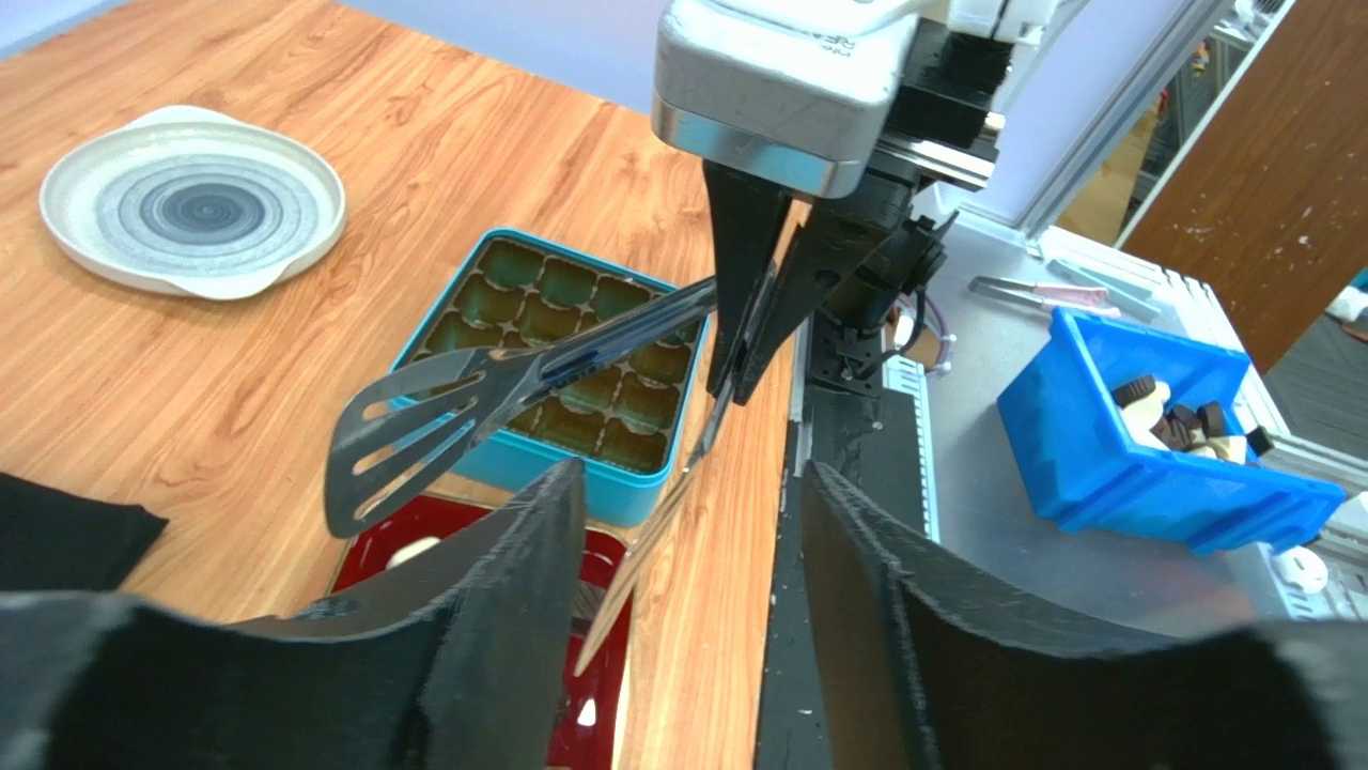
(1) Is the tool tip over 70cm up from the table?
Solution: nope
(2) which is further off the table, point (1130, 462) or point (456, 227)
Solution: point (1130, 462)
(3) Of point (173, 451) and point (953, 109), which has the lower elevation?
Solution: point (173, 451)
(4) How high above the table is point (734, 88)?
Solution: around 36cm
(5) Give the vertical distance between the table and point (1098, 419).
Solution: around 9cm
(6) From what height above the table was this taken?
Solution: around 41cm
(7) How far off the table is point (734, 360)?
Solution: around 24cm
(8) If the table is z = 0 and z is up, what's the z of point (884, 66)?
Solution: around 37cm
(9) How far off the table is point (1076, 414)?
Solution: around 8cm
